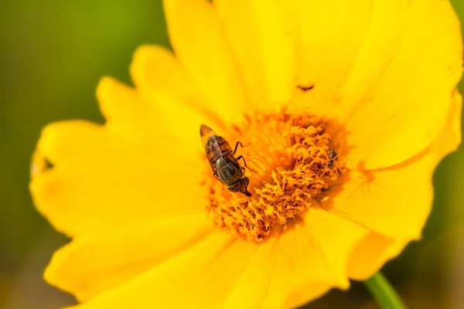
Is the yellow petal at column 109, row 180 more distant from the camera than 0.07 m?
A) No
B) Yes
B) Yes
Need depth of the surface at column 62, row 127 from the camera.
A) 0.108 m
B) 0.671 m
C) 0.198 m
D) 0.364 m
A) 0.108 m
The insect at column 224, row 161 — depth?
A) 0.095 m
B) 0.054 m
A) 0.095 m
Depth to the surface at column 233, row 105, please.
A) 0.053 m
B) 0.105 m
C) 0.210 m
D) 0.026 m
B) 0.105 m
So how far away from us is the surface at column 148, row 172 in this picture?
A) 0.106 m
B) 0.050 m
C) 0.073 m
D) 0.154 m
A) 0.106 m
How far away does the surface at column 147, row 183 sit from the point where this was shot?
A) 0.031 m
B) 0.057 m
C) 0.195 m
D) 0.106 m
D) 0.106 m
How far is the yellow petal at column 109, row 180 to the insect at column 224, row 161?
A) 0.017 m
B) 0.033 m
A) 0.017 m
